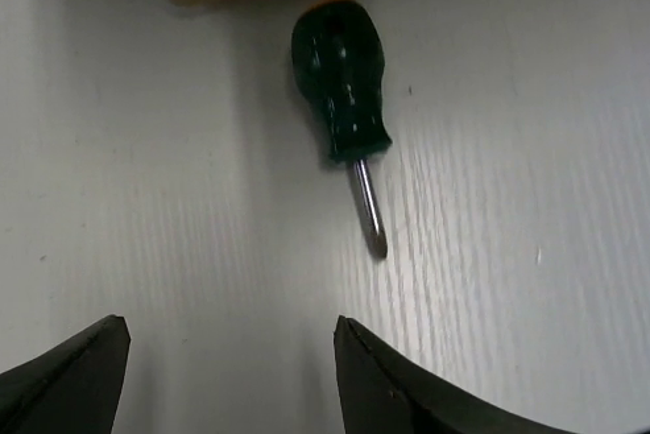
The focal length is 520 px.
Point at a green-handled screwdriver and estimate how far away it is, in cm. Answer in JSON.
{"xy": [336, 48], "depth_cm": 18.8}
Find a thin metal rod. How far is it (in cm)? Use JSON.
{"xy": [375, 231], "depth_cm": 20.5}
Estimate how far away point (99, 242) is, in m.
0.224
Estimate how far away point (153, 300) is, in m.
0.219
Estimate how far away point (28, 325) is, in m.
0.226
